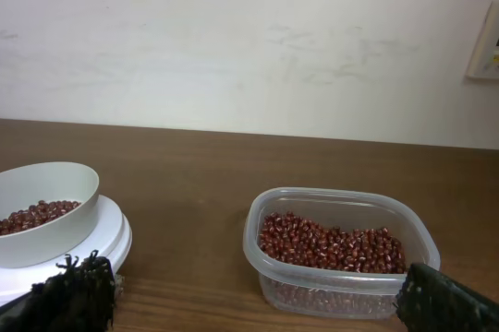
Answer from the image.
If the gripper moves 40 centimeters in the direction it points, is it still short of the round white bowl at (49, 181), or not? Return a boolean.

False

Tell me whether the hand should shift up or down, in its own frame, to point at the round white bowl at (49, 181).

Down

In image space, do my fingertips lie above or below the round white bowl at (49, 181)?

Below

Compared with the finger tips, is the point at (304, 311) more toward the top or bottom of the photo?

Bottom

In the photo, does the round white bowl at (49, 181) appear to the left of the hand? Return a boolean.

True

